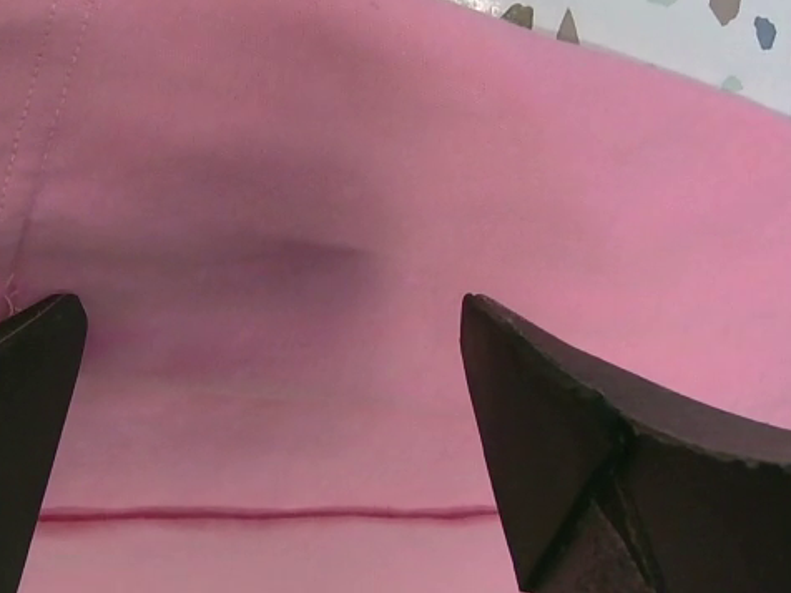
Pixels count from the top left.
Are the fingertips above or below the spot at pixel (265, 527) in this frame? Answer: Above.
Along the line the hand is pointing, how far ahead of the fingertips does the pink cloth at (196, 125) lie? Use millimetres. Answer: 29 millimetres.
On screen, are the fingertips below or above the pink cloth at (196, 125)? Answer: Below.
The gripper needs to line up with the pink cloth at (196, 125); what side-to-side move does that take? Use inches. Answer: 0.6 inches left.
